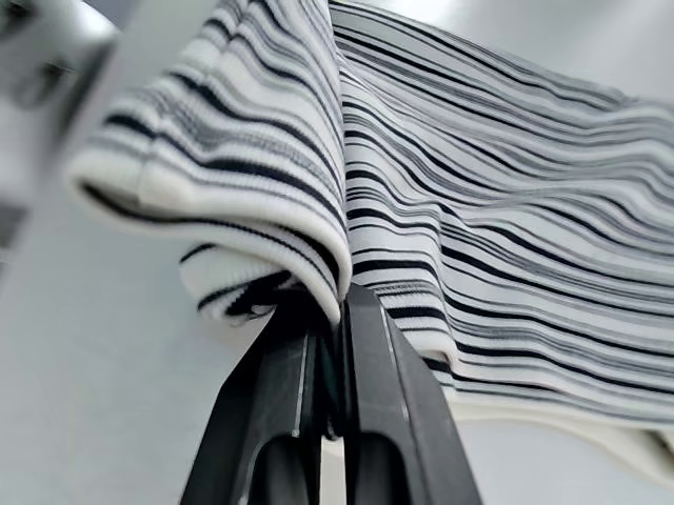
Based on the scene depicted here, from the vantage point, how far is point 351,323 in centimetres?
6.6

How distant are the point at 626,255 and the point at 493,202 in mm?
80

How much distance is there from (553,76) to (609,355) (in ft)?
0.606

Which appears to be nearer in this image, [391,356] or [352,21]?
[391,356]

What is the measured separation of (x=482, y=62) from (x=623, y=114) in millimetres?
107

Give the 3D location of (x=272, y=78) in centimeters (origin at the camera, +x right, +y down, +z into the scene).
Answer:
(-1.6, -4.9, 8.1)

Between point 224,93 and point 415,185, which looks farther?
point 415,185

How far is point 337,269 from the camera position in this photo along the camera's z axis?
70 mm

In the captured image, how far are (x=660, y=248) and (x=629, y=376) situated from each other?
8.3 centimetres

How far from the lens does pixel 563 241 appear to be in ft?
0.570

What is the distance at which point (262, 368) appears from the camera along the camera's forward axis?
0.060m

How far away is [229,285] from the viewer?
6.8 centimetres

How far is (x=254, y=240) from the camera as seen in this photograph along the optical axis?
6.3cm

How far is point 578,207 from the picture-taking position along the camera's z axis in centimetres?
18.3

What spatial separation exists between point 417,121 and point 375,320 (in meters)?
0.155

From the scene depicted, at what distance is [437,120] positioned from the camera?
18.8 cm

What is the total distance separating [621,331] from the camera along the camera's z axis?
0.160 meters

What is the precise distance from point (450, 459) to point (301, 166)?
0.063 m

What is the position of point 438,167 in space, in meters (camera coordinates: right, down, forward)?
(0.057, -0.057, 0.176)

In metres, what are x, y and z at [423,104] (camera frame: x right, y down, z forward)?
(0.053, -0.098, 0.189)

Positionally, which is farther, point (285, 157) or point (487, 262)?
point (487, 262)
